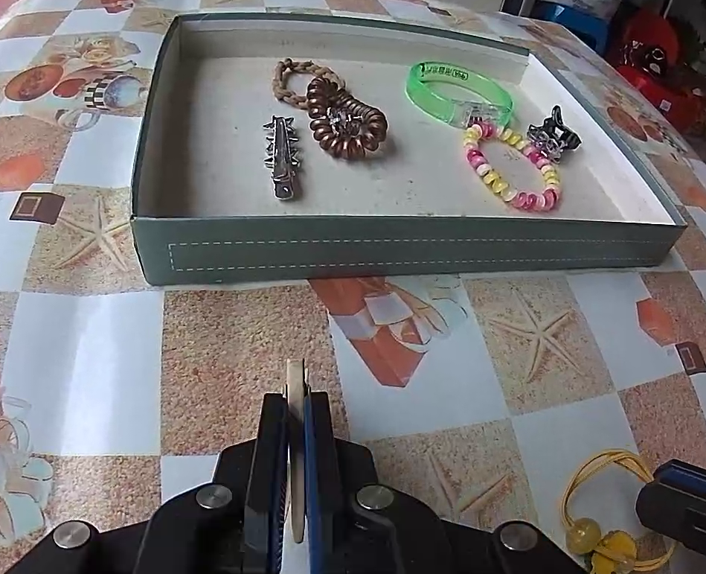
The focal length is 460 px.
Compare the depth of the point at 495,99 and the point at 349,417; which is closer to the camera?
the point at 349,417
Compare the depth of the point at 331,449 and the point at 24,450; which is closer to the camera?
the point at 331,449
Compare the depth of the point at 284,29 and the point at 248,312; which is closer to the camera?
the point at 248,312
